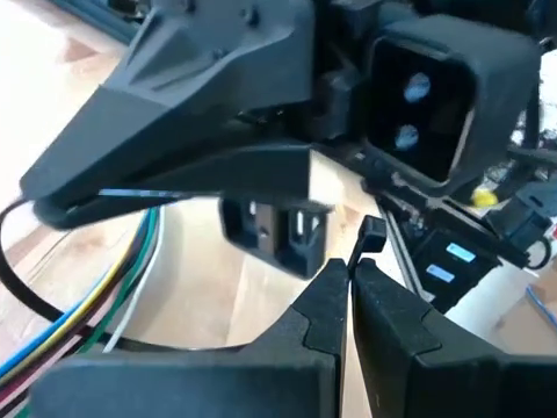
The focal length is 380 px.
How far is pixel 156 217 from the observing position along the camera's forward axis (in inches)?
8.69

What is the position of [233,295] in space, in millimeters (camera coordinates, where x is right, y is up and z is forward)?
(-24, -47, 207)

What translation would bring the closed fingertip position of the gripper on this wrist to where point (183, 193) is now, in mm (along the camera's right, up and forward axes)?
(-47, 25, 6)

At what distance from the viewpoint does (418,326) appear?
64mm

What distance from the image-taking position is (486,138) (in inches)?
4.27

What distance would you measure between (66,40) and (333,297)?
38.4 cm

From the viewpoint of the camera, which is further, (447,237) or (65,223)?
(447,237)

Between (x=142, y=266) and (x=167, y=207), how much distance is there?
0.056 m

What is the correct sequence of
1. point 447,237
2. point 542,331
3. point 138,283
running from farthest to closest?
point 542,331 > point 447,237 > point 138,283

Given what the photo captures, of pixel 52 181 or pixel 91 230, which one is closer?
pixel 52 181

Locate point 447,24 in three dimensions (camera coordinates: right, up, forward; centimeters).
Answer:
(5.2, 5.7, 11.2)

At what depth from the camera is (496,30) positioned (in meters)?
0.108

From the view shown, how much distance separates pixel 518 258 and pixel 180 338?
51.7cm

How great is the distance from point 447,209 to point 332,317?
47.5 cm

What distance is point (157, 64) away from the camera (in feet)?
0.373

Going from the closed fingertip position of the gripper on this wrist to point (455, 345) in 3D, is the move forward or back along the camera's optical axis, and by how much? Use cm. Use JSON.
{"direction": "back", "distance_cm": 5.1}

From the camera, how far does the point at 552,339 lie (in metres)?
1.828

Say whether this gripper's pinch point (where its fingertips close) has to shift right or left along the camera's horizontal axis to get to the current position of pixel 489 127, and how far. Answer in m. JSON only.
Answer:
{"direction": "right", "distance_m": 0.043}

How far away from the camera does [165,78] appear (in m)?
0.111

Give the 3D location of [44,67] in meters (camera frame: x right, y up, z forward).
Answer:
(-0.174, 0.105, 0.295)

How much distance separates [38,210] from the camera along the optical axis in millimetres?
90

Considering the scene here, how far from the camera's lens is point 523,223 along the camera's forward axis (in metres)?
0.486

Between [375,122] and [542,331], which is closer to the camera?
[375,122]

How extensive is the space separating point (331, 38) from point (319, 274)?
7.8cm

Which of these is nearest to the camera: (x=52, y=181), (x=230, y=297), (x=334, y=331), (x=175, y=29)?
(x=334, y=331)

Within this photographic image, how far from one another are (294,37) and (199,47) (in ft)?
0.101

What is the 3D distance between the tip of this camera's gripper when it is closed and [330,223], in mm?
225
